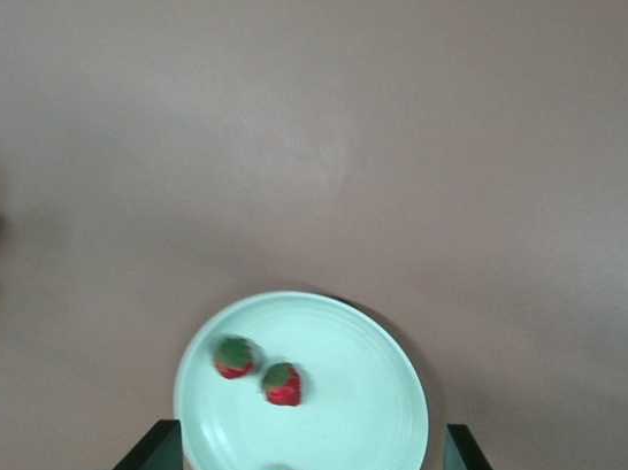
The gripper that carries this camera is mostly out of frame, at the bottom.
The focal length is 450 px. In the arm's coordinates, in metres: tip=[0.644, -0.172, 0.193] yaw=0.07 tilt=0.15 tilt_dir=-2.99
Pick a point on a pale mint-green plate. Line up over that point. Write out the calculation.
Pale mint-green plate: pixel (354, 439)
Spot straight below the gripper: (365, 336)
Gap right in the picture ≈ -0.011 m
Gap up in the picture ≈ -0.087 m
Picture right, in the arm's axes = (cos(yaw), sin(yaw)) = (cos(0.07), sin(0.07)) = (0.998, 0.070)
Picture up, in the arm's axes = (-sin(yaw), cos(yaw)) = (-0.070, 0.998)
Move = gap right * picture right + gap up * picture up = -0.011 * (0.998, 0.070) + (-0.087) * (-0.070, 0.998) = (-0.005, -0.088) m
Target = tip + move = (0.644, -0.172) + (-0.005, -0.088) = (0.639, -0.260) m
Distance to move = sqrt((-0.005)^2 + (-0.088)^2) = 0.088 m
Lined up already (within 0.02 m)? 0.088 >= 0.02, so no
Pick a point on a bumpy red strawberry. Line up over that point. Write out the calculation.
Bumpy red strawberry: pixel (235, 355)
Spot straight below the gripper: (365, 336)
Gap right in the picture ≈ -0.104 m
Gap up in the picture ≈ -0.015 m
Picture right, in the arm's axes = (cos(yaw), sin(yaw)) = (cos(0.07), sin(0.07)) = (0.998, 0.070)
Picture up, in the arm's axes = (-sin(yaw), cos(yaw)) = (-0.070, 0.998)
Move = gap right * picture right + gap up * picture up = -0.104 * (0.998, 0.070) + (-0.015) * (-0.070, 0.998) = (-0.103, -0.022) m
Target = tip + move = (0.644, -0.172) + (-0.103, -0.022) = (0.541, -0.194) m
Distance to move = sqrt((-0.103)^2 + (-0.022)^2) = 0.105 m
Lined up already (within 0.02 m)? 0.105 >= 0.02, so no
